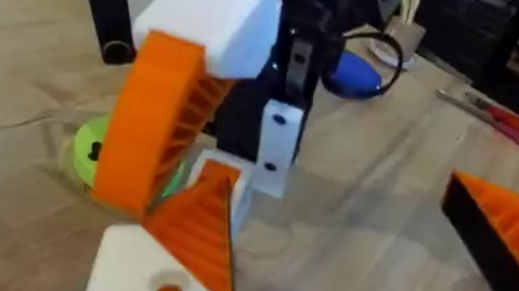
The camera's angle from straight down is 57 deg.
